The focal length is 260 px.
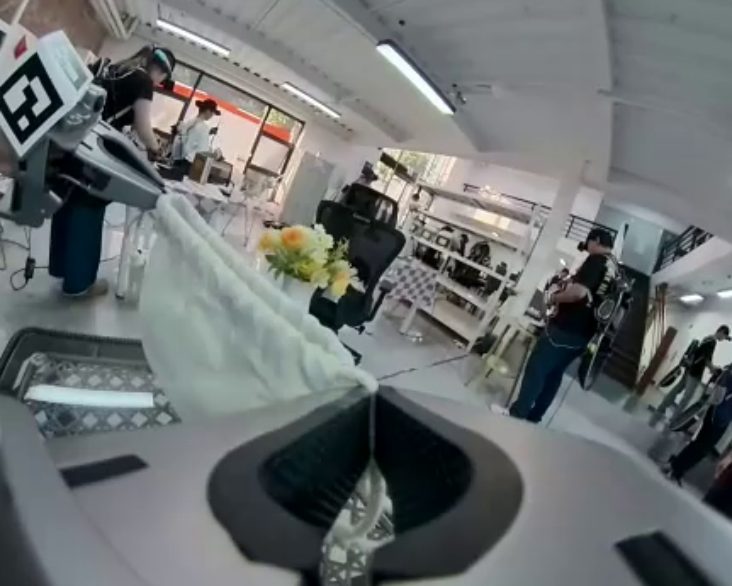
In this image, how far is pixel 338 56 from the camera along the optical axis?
2519 millimetres

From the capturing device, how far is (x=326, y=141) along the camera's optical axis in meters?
4.973

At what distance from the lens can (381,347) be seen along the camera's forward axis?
2.325m

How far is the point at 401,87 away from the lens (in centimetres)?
277.5

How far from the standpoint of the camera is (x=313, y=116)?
4.643 m

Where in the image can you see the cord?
(374, 420)

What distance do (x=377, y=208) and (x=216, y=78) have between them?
5.335m

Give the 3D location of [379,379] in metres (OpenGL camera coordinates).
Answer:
(0.097, -0.644, -1.867)

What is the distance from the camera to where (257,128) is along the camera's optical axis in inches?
178.36

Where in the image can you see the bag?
(226, 318)

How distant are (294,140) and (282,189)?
3.720ft

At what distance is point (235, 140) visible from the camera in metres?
4.449

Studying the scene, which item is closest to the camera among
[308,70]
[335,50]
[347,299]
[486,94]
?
[347,299]

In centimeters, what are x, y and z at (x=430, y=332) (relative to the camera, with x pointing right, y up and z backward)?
(82.1, -51.0, -321.7)

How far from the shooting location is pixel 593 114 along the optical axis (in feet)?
5.022

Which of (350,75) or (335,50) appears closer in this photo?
(335,50)

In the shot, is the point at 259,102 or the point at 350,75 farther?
the point at 259,102

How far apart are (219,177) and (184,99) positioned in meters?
1.778

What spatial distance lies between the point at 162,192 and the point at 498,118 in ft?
11.785
